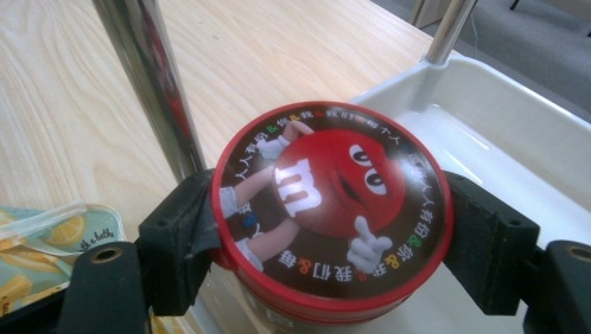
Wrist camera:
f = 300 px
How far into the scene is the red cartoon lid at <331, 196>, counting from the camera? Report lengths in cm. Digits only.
7.7
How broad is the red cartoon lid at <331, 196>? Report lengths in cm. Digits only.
6.0
